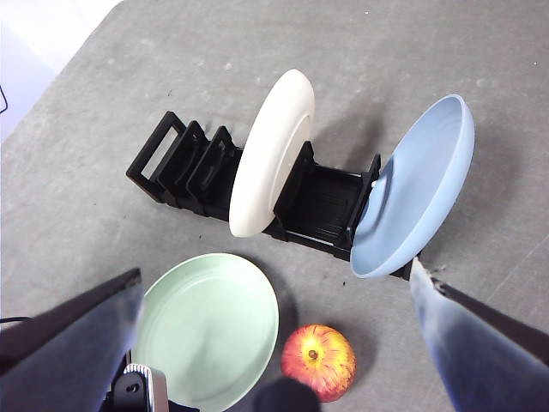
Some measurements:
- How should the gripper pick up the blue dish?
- Gently, by its rim
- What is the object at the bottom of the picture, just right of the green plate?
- A red and yellow apple
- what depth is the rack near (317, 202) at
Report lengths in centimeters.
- The rack near (317, 202) lies at roughly 51.4 cm from the camera.
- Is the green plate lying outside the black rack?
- Yes, the green plate is lying on the grey surface outside the rack.
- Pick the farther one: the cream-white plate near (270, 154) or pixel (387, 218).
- Of the two, the cream-white plate near (270, 154) and pixel (387, 218), the farther is pixel (387, 218).
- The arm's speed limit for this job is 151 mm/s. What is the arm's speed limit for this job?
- 151 mm/s
